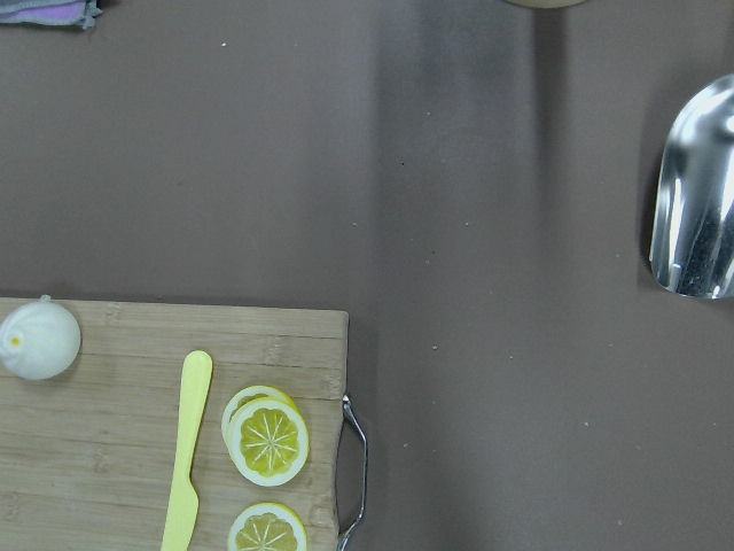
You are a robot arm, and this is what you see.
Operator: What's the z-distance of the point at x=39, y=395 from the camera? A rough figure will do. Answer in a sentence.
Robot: It's roughly 42 centimeters from the lens.
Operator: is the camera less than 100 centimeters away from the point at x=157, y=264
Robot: Yep
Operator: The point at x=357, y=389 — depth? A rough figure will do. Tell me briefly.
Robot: 40 centimeters.
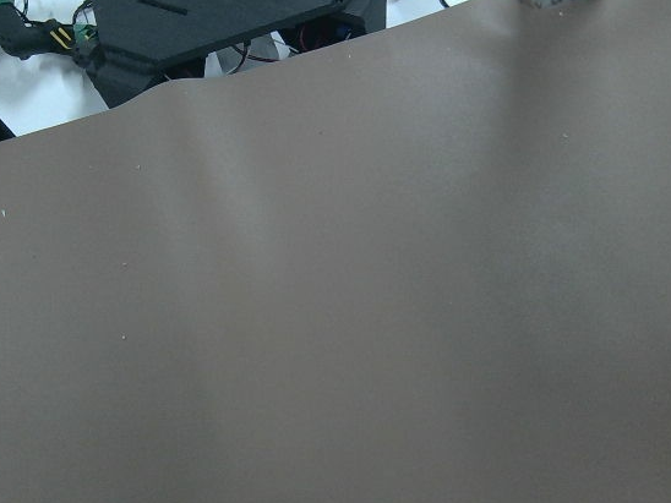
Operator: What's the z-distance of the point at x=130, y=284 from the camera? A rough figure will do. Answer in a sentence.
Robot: It's roughly 41 centimeters from the lens.
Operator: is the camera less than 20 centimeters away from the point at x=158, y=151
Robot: Nope
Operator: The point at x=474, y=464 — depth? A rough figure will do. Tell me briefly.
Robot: 34 centimeters.
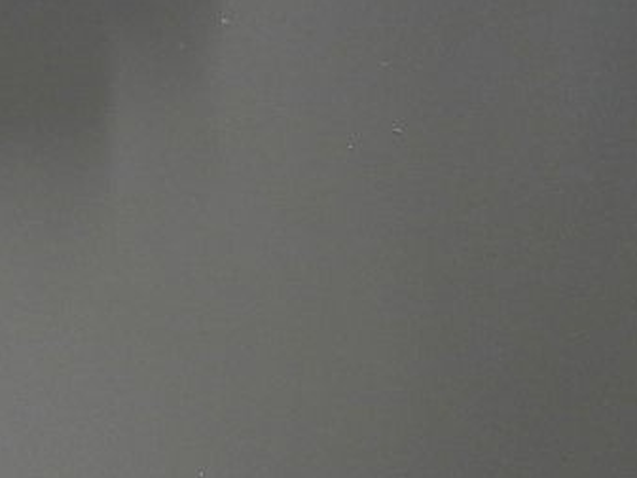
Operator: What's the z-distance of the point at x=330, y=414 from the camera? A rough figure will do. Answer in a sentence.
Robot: It's roughly 39 centimeters from the lens.
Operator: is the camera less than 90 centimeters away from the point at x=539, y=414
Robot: Yep
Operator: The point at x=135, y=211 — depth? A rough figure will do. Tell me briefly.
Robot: 39 centimeters.
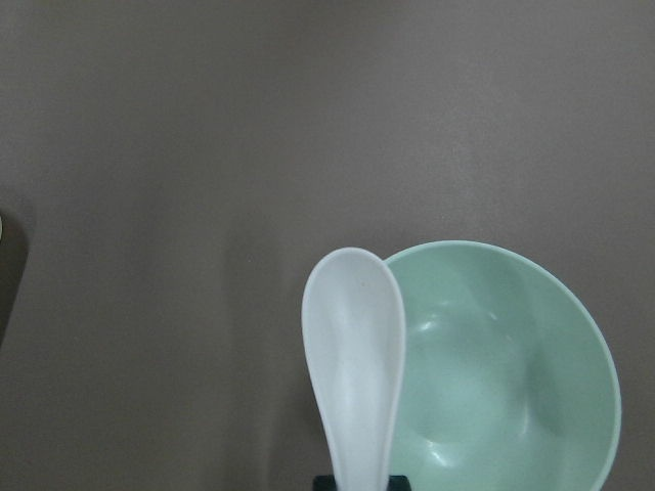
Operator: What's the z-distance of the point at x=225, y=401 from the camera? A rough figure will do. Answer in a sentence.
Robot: It's roughly 26 centimeters from the lens.
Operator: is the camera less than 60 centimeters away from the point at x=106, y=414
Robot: Yep
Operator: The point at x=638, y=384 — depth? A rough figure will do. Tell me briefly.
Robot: 27 centimeters.
